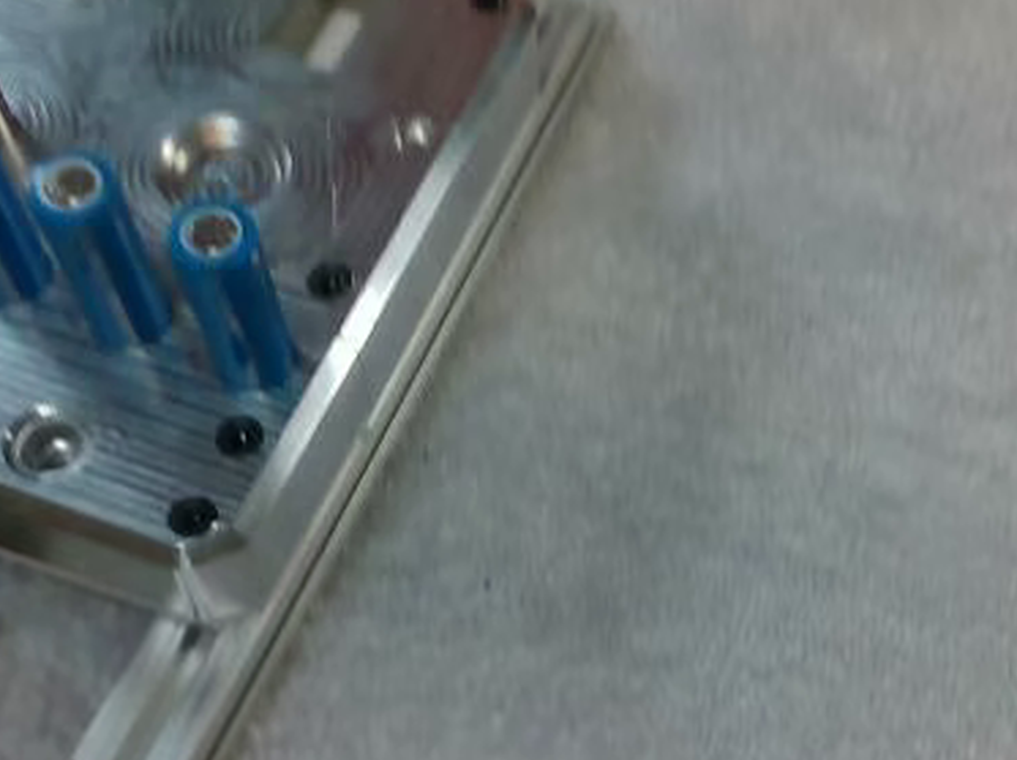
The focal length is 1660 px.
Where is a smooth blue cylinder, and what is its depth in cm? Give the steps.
Location: (219, 265)
Endpoints: (193, 309), (274, 284)
Size in pixels = √((274 − 193)² + (309 − 284)²) = 85 px
Physical size ≈ 1.8 cm
Depth = focal length × physical size ÷ size in pixels = 1660 × 1.8 ÷ 85 = 35.2 cm
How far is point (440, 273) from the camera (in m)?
0.429
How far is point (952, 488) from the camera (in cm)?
44.6
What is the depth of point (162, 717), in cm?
38.1
